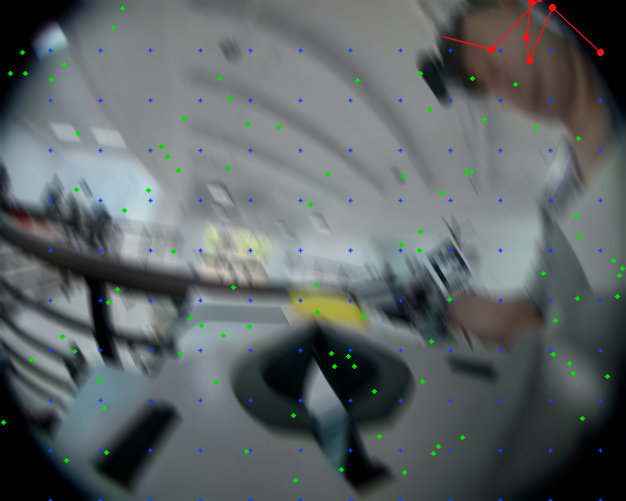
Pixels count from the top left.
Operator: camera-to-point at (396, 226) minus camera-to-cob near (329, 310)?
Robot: 3.99 m.
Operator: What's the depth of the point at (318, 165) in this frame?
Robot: 3.87 m.
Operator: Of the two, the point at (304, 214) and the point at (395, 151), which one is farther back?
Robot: The point at (304, 214).
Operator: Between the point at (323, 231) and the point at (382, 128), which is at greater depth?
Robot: The point at (323, 231).
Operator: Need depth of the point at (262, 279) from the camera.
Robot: 6.76 m.
